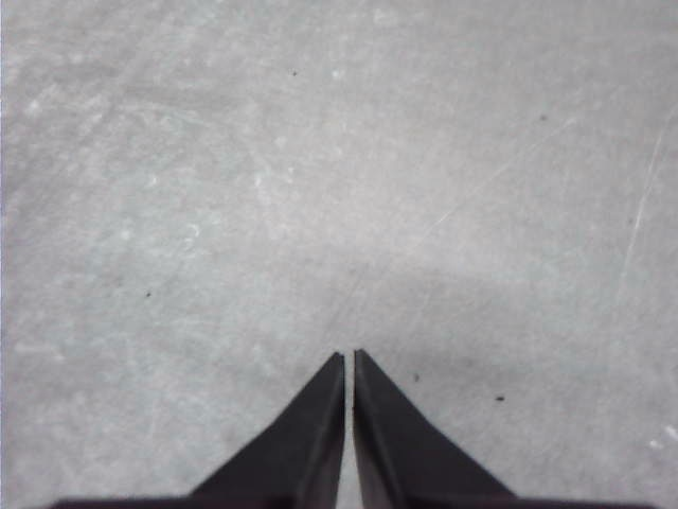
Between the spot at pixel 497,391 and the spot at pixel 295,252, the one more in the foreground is the spot at pixel 497,391.
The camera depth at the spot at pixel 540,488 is 27.9 cm.
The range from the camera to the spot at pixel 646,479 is 28.0 cm.
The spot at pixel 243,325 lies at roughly 33.0 cm from the camera.
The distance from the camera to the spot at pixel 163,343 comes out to 32.5 cm.
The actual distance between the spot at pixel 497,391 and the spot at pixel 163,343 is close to 22.2 cm.
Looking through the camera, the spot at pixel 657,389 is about 30.5 cm away.
